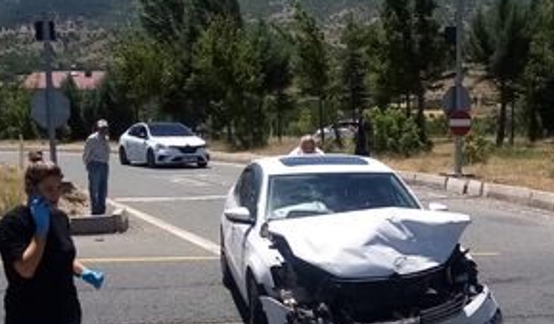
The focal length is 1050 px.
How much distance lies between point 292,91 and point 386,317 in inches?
1990

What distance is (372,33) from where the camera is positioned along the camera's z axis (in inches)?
1553

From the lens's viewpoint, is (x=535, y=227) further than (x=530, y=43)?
No

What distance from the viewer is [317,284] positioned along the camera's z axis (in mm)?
7068

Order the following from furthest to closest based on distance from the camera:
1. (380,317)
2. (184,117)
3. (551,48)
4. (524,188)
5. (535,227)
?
(184,117) → (551,48) → (524,188) → (535,227) → (380,317)

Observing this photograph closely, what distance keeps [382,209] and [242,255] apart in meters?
1.29

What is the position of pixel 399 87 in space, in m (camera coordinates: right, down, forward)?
(4.46, -2.71, 38.12)

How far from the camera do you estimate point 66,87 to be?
71429 millimetres

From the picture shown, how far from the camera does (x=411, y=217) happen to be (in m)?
7.37

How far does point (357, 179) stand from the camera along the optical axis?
899 centimetres

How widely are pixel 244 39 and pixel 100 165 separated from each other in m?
32.4

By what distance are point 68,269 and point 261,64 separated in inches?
1632

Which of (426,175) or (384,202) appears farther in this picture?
(426,175)

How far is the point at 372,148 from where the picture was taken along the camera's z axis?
108 ft

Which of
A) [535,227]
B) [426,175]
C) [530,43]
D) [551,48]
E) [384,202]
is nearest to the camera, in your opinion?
[384,202]

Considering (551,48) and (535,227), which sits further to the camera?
(551,48)

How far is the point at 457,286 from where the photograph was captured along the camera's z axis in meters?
7.35

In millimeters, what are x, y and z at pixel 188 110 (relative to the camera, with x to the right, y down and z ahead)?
(-4620, -2709, 55211)

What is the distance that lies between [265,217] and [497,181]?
48.6ft

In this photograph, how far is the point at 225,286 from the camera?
1057 cm

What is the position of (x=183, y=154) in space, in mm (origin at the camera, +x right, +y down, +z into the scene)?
(-2965, -239, 33235)

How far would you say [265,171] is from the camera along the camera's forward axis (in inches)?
361

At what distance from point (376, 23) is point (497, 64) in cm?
779
